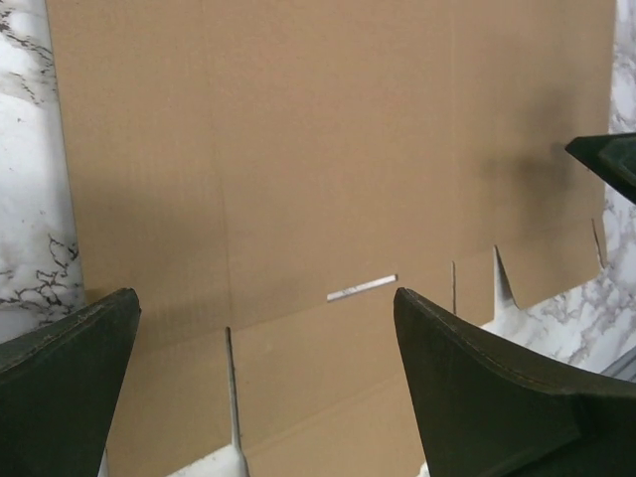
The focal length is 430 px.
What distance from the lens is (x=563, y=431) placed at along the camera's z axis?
63 mm

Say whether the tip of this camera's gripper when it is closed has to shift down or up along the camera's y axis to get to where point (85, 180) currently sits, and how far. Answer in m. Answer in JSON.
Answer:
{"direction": "up", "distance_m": 0.042}

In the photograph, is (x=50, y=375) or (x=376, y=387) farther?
(x=376, y=387)

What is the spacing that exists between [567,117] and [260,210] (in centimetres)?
35.4

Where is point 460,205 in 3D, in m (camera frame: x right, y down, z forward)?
(0.100, -0.023, 0.312)

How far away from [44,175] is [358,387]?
0.20 m

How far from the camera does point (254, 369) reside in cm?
20.6

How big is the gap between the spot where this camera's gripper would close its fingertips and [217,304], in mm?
50

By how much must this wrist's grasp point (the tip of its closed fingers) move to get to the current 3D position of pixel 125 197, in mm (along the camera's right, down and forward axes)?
(-55, -36, 11)

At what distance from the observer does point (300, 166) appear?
21.4 cm

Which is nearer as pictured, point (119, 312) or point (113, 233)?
point (119, 312)

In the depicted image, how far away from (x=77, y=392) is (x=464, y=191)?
277 millimetres

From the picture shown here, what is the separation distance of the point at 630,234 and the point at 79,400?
0.67 m

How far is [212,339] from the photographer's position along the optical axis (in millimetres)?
189

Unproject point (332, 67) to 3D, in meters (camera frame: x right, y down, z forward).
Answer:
(0.007, -0.088, 0.223)

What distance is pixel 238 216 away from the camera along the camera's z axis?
193 millimetres

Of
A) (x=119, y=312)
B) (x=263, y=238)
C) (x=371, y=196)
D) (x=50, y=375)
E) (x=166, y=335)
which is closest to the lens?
(x=50, y=375)

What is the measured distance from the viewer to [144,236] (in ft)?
0.54

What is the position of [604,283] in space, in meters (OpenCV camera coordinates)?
(0.340, 0.054, 0.535)

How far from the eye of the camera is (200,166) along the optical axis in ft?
0.59

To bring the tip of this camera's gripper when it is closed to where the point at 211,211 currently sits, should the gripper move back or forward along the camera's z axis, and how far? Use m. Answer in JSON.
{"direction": "forward", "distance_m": 0.036}

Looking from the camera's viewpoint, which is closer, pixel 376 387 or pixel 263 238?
pixel 263 238

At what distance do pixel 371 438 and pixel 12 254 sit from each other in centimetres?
22.3

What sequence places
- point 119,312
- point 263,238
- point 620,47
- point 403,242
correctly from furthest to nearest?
point 620,47
point 403,242
point 263,238
point 119,312

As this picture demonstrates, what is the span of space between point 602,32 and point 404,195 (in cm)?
35.1

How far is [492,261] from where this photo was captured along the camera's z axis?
1.140 ft

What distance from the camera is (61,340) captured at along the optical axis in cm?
9.3
